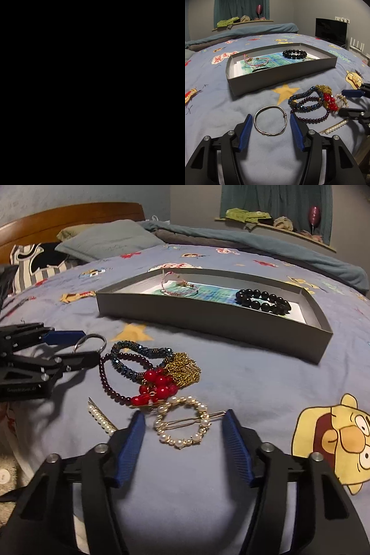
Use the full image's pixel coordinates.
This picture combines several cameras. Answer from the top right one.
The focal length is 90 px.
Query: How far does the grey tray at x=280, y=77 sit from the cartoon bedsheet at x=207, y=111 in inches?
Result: 5.6
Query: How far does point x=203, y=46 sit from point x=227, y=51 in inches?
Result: 30.3
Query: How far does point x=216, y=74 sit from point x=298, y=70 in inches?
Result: 9.2
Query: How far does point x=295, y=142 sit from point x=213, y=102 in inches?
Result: 5.9
